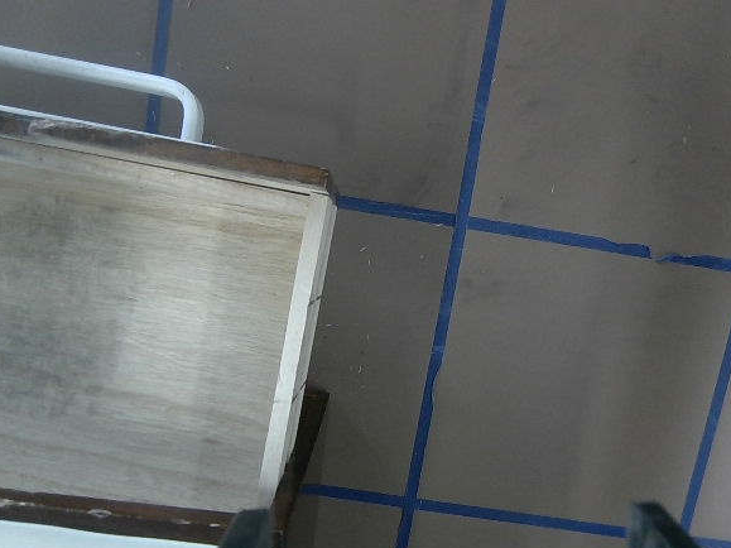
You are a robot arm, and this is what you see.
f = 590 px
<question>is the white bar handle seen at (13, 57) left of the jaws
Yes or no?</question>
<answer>Yes</answer>
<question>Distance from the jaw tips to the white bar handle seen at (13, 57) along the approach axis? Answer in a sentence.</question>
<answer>The forward distance from the fingertips along the gripper's axis to the white bar handle seen at (13, 57) is 6.2 in.</answer>
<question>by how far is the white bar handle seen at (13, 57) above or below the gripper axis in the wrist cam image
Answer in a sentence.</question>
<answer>To line the gripper up with the white bar handle seen at (13, 57) in its own frame, it must move 6.7 in up.</answer>
